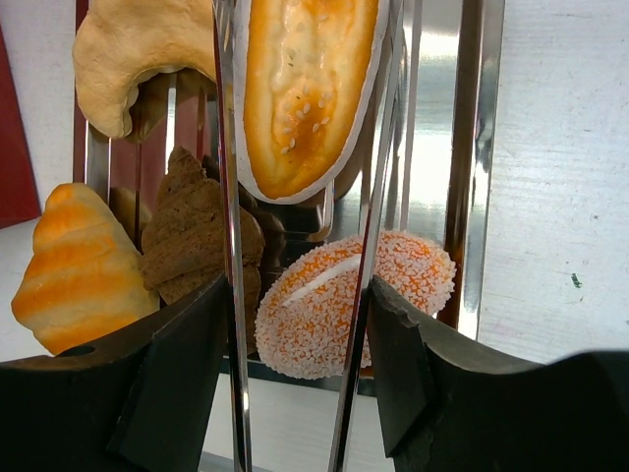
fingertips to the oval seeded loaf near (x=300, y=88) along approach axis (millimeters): 79
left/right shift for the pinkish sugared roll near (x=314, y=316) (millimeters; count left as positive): -6
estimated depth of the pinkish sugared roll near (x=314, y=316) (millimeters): 180
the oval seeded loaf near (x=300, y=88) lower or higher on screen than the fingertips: higher
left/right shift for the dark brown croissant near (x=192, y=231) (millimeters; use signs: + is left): 57
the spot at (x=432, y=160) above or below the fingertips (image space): above
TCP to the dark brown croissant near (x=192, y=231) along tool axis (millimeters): 48
